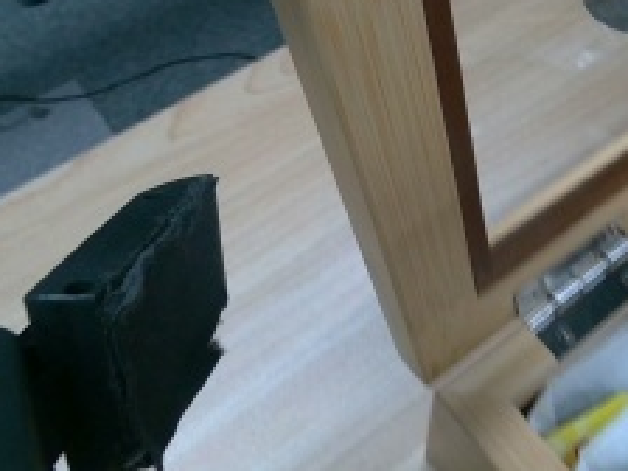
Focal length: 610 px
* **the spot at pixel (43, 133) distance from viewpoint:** 121.5 cm
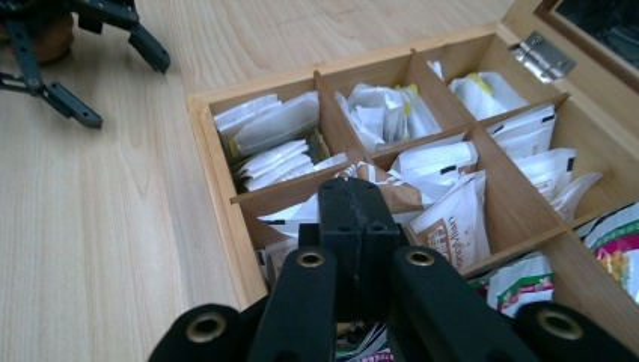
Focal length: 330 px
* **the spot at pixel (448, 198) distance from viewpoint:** 17.5 cm
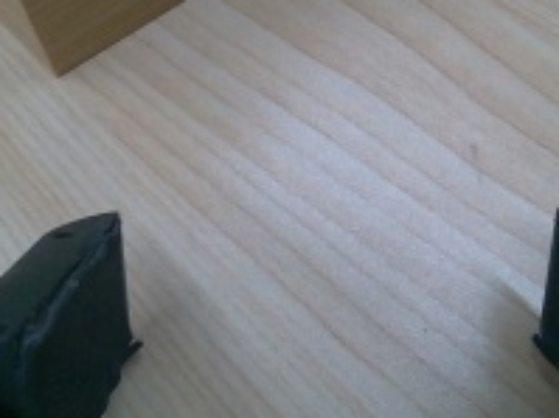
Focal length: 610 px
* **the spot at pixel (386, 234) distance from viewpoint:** 11.3 cm
